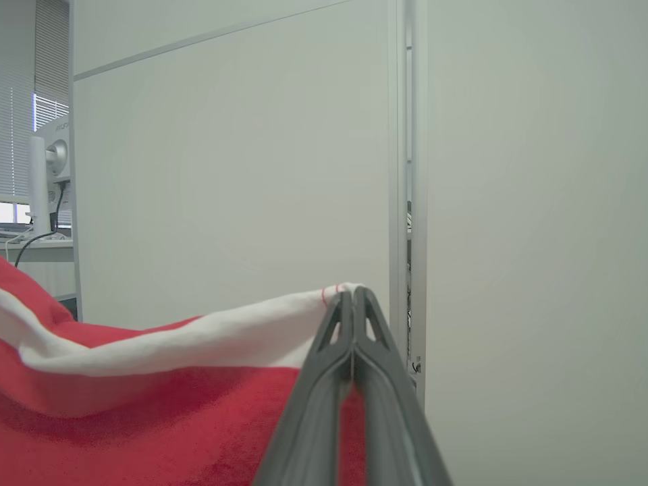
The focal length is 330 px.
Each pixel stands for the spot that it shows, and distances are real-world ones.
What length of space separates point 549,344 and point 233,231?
2.360 feet

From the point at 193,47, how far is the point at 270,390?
1005 mm

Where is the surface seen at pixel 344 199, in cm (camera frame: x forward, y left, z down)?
(72.6, -4.5, -9.3)

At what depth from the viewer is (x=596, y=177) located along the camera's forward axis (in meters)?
0.542

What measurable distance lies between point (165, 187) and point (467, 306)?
803 mm

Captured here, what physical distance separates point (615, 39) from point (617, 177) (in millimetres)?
236

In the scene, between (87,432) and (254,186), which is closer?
(87,432)

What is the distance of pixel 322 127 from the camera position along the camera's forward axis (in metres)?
0.750

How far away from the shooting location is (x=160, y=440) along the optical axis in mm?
111

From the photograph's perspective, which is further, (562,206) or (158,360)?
(562,206)

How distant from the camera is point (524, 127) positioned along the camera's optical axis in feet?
1.946

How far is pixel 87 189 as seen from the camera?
105.0 cm

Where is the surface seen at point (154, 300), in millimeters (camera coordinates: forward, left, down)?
(932, 463, 158)

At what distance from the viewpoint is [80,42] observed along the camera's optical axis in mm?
1073

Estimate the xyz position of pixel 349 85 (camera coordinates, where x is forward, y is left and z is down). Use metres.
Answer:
(0.728, -0.054, -0.332)

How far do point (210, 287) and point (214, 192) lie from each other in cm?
23.8

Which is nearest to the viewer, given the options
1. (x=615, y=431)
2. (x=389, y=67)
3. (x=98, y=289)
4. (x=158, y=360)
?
(x=158, y=360)

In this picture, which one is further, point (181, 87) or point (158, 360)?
point (181, 87)

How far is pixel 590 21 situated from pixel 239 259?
2.754ft

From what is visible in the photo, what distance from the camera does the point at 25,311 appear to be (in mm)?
151

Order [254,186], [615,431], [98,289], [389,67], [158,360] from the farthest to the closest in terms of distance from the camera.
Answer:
1. [98,289]
2. [254,186]
3. [389,67]
4. [615,431]
5. [158,360]

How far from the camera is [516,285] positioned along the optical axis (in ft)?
1.919

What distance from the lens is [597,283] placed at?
1.747ft
